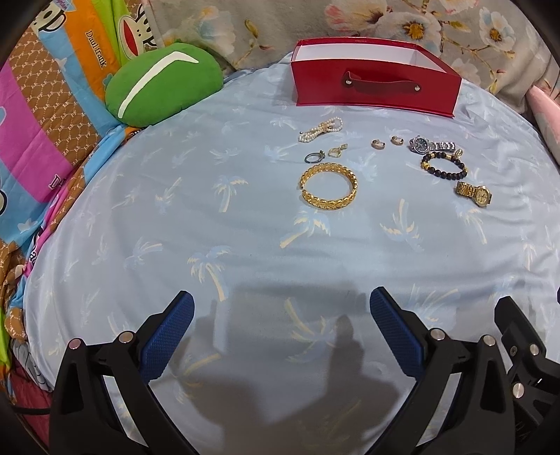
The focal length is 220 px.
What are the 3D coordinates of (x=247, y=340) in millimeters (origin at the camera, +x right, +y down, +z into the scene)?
(-22, 77, 131)

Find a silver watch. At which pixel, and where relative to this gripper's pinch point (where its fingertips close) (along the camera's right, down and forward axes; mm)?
(432, 144), offset (210, -148, 95)

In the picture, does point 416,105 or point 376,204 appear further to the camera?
point 416,105

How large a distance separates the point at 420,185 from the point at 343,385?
201mm

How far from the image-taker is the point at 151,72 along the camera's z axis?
1.304 feet

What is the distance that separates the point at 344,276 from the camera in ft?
0.489

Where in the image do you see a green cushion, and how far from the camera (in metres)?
(165, 84), 0.424 metres

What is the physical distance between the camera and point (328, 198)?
198 mm

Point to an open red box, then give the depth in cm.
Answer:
(375, 86), 27.8 cm

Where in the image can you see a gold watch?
(474, 193)

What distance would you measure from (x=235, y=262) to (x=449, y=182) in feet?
0.806

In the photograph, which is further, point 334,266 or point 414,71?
point 414,71

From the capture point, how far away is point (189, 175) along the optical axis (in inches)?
10.35

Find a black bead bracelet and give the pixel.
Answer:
[445, 165]

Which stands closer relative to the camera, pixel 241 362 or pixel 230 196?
pixel 241 362

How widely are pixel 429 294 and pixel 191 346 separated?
179 millimetres

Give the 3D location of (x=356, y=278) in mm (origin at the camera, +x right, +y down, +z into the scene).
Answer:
(56, 37, 147)

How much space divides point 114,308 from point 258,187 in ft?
0.653

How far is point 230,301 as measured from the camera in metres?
0.151

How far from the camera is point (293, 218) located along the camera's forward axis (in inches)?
7.49

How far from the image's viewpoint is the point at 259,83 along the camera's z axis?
0.452 m

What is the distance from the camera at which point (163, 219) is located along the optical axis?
0.218 meters

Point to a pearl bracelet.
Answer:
(320, 130)
